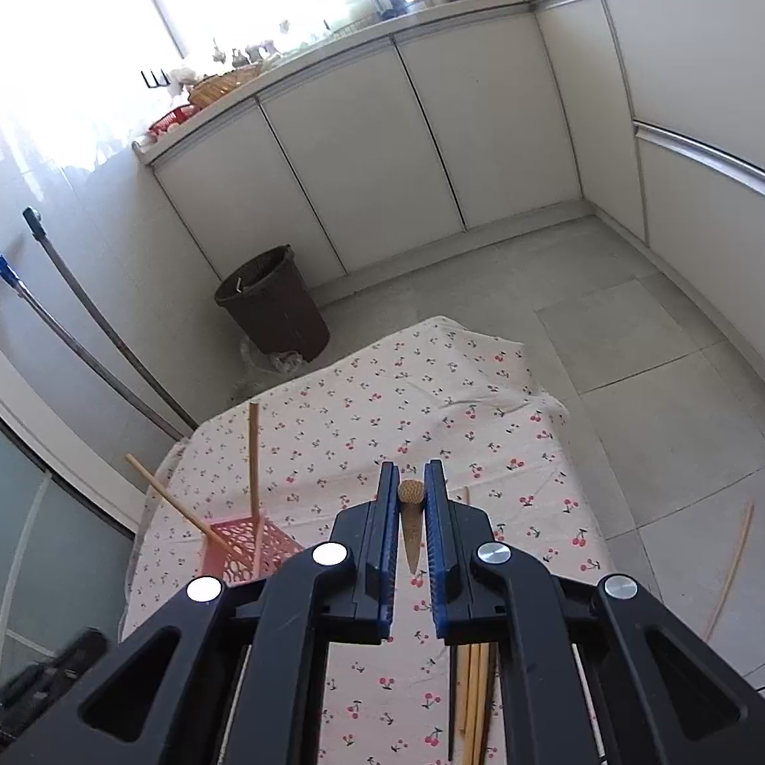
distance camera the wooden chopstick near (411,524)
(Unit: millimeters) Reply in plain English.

From the viewpoint of this photo, the wooden chopstick near (411,524) is 118 millimeters away.

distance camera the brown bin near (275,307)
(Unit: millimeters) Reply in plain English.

From the viewpoint of this photo, the brown bin near (275,307) is 1027 millimeters away.

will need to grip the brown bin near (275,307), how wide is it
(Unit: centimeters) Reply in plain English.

The width of the brown bin near (275,307) is 21.9 centimeters.

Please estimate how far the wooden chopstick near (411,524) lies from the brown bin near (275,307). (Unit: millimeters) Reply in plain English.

The vector from the wooden chopstick near (411,524) to the brown bin near (275,307) has a length of 1005 millimeters.

